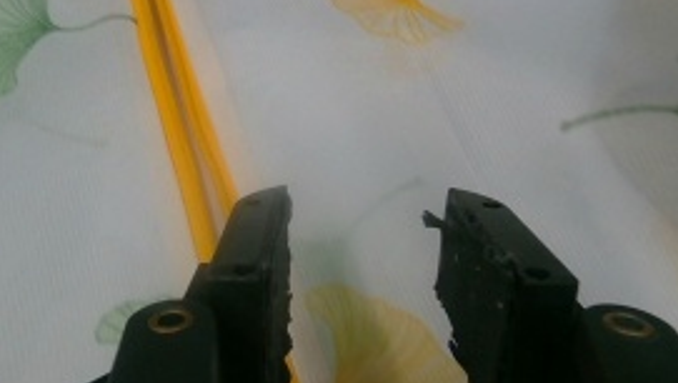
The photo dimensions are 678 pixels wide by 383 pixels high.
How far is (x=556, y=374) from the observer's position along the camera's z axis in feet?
0.244

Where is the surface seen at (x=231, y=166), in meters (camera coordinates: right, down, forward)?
(-0.032, -0.007, 0.163)

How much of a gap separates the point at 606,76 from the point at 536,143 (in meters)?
0.038

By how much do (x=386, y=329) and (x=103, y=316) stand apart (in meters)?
0.075

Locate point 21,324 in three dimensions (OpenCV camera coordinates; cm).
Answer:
(-8.4, 3.5, 13.8)

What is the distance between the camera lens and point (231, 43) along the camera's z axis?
186 millimetres

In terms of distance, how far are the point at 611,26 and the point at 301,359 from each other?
0.513 feet

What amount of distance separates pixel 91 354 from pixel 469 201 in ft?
0.336

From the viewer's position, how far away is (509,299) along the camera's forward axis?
75 mm

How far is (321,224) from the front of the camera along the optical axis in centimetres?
15.6

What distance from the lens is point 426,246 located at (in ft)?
0.504

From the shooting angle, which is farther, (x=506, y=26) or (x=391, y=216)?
(x=506, y=26)

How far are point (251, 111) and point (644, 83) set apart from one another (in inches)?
5.03

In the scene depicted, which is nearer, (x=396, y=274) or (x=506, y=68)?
(x=396, y=274)

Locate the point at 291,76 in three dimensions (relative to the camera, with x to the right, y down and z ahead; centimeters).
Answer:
(-1.6, -3.8, 18.0)

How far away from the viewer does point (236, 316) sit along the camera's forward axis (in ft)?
0.246

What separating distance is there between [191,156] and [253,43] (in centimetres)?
4.9

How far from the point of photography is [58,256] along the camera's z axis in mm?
147

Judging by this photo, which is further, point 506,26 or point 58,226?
point 506,26

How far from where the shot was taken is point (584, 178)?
0.545 feet

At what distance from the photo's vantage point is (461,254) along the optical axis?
0.094 m
